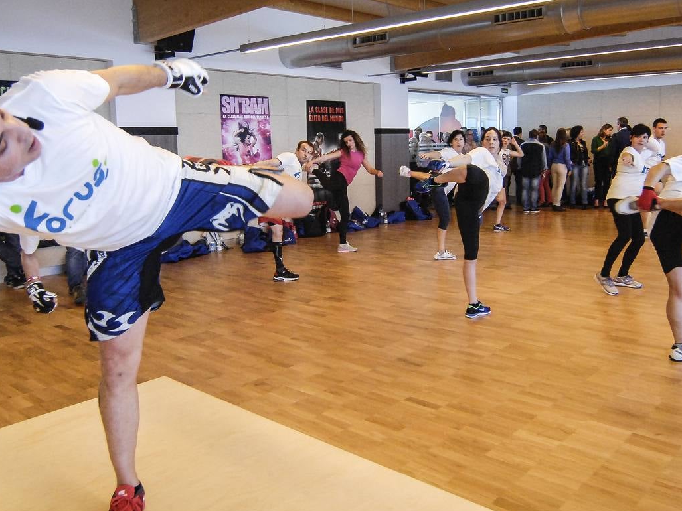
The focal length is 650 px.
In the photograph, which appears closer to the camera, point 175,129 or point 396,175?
point 175,129

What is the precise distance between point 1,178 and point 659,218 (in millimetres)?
3821

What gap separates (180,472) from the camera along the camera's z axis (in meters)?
2.74

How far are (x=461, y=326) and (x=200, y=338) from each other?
206 cm

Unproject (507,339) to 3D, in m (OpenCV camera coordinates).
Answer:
(1.23, 0.62, 4.79)

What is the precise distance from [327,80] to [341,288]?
605 centimetres

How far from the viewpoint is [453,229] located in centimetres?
1110

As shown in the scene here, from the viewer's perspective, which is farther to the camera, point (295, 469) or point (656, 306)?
point (656, 306)

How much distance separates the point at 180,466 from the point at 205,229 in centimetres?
109

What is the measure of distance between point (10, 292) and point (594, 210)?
35.2 ft

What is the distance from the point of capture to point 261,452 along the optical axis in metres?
2.90

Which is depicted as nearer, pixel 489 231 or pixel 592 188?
pixel 489 231

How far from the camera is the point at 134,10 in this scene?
874 cm

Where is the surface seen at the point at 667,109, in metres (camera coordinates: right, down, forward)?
(7.22, -3.24, 14.39)

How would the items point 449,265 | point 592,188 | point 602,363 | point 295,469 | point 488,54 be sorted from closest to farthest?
point 295,469
point 602,363
point 449,265
point 488,54
point 592,188

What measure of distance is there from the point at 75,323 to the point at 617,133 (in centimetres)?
947

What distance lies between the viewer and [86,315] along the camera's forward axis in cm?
236

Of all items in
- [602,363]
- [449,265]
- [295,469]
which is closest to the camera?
[295,469]

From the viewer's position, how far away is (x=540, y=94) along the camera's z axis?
1647cm

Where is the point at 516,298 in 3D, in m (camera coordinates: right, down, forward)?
(1.63, 0.40, 6.01)

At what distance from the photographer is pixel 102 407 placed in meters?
2.39

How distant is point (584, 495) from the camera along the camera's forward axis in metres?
2.64

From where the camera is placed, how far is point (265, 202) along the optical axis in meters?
2.39
